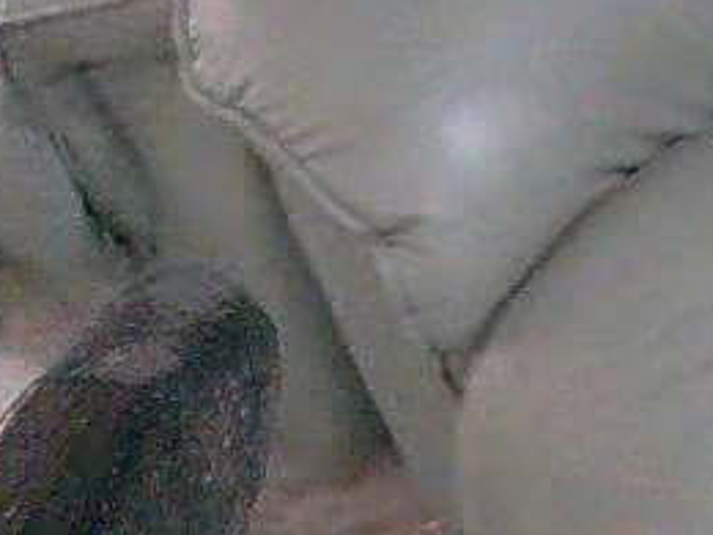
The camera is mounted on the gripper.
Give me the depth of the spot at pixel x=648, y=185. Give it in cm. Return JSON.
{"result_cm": 56.0}
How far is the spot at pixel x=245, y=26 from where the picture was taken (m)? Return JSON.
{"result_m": 0.578}
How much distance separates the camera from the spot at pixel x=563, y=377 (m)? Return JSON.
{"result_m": 0.509}
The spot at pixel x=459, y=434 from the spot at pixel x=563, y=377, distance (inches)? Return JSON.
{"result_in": 2.8}
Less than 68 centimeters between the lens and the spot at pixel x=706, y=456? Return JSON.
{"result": true}
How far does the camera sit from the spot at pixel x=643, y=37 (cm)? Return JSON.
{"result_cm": 56.7}
